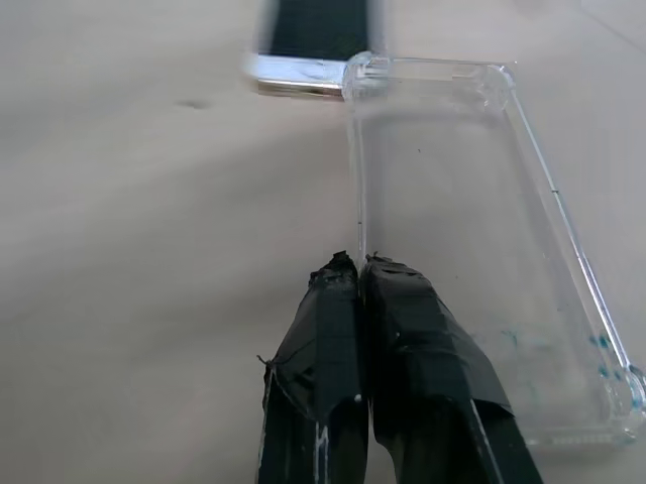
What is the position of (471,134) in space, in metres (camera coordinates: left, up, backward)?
(-0.060, 0.042, -0.154)

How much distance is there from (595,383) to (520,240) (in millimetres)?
46

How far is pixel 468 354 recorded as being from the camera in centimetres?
6.2

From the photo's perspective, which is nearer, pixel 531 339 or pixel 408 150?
pixel 531 339

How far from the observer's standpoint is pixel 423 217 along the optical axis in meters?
0.132

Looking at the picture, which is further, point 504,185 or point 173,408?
point 504,185

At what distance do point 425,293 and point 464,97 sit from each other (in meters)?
0.121

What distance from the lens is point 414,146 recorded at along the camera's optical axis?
14.9cm

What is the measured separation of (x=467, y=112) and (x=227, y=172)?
3.87 inches

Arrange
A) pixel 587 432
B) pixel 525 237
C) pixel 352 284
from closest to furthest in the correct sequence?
pixel 352 284
pixel 587 432
pixel 525 237

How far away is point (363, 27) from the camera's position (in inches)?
7.15

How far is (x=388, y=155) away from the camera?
146mm

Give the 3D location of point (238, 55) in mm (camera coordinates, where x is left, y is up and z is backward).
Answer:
(35, 82, -175)

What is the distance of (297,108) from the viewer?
159 mm

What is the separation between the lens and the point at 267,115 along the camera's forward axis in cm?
15.7

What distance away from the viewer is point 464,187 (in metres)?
0.141

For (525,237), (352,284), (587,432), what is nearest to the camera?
(352,284)

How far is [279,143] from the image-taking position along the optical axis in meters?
0.149

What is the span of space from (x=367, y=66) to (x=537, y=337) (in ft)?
0.402

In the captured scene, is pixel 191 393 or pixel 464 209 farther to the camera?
pixel 464 209

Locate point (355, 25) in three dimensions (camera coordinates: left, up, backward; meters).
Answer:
(-0.017, 0.099, -0.181)

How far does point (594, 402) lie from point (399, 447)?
7.5 cm

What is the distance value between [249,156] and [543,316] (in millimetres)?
110
